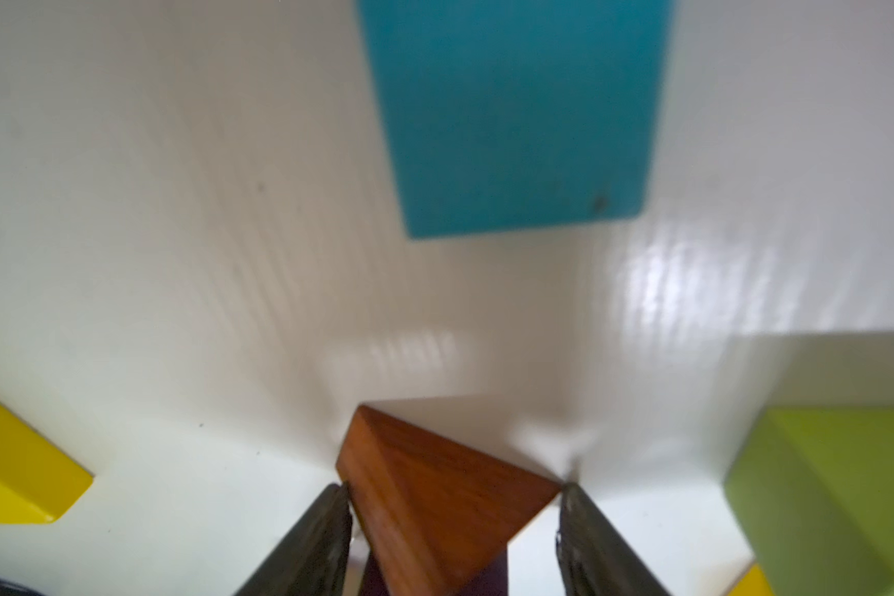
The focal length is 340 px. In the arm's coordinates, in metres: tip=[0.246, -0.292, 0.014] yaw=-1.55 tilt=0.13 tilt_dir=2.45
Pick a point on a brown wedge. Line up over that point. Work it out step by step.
Brown wedge: pixel (431, 512)
Where the gripper would land: (454, 502)
Error right in the picture ~ -0.005 m
Error up in the picture ~ 0.016 m, ignoring height (the point only appears below the landing spot because of the viewpoint)
Picture right, in the arm's axes = (cos(yaw), sin(yaw)) = (cos(-1.55), sin(-1.55)) = (0.021, -1.000)
Picture up, in the arm's axes = (-sin(yaw), cos(yaw)) = (1.000, 0.021)
Move = error right * picture right + error up * picture up = -0.005 * (0.021, -1.000) + 0.016 * (1.000, 0.021) = (0.016, 0.005) m
Goal = tip + move = (0.246, -0.292) + (0.016, 0.005) = (0.262, -0.287) m
Distance to move = sqrt(0.016**2 + 0.005**2) = 0.017 m
Lined up before moving (within 0.02 m)? 0.017 < 0.02, so yes
